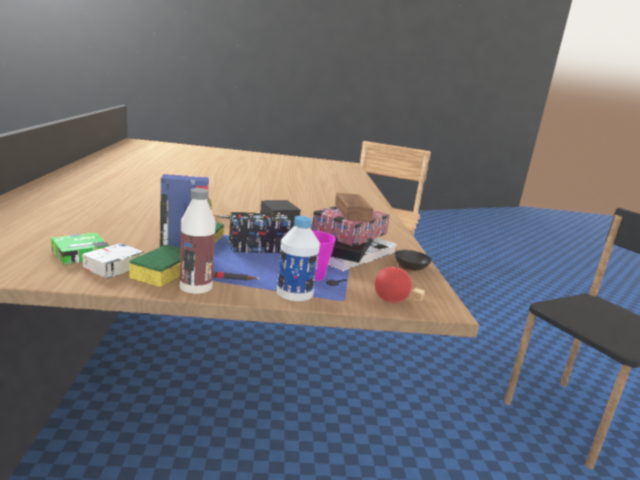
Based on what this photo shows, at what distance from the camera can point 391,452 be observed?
5.692ft

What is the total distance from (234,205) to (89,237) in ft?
1.64

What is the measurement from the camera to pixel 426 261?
1134 mm

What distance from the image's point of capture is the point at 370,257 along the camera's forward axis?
113.3 centimetres

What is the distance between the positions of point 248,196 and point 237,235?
1.636ft

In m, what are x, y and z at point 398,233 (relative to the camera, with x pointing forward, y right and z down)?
(1.369, 0.219, -0.018)

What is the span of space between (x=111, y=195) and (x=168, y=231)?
503mm

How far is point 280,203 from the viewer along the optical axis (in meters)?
1.26

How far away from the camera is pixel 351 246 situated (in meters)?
1.07

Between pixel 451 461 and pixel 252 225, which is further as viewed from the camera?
pixel 451 461

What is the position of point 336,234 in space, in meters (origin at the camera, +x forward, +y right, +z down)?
(1.094, 0.037, -0.012)

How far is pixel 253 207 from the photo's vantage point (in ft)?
4.73

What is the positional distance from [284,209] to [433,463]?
1099mm

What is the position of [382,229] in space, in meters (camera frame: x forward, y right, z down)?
(1.160, 0.147, -0.025)

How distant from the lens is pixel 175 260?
91.6cm

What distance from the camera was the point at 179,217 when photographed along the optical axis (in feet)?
3.22

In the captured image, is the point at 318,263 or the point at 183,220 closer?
the point at 183,220

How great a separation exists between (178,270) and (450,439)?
136.8 centimetres

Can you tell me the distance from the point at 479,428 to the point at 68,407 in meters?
1.53

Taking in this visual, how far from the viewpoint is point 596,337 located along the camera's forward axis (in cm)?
174.8

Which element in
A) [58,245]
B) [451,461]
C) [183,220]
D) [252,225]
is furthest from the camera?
[451,461]

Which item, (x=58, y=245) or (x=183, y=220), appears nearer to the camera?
(x=183, y=220)

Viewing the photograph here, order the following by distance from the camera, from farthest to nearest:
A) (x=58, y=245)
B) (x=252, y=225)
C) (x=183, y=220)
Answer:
(x=252, y=225) > (x=58, y=245) > (x=183, y=220)
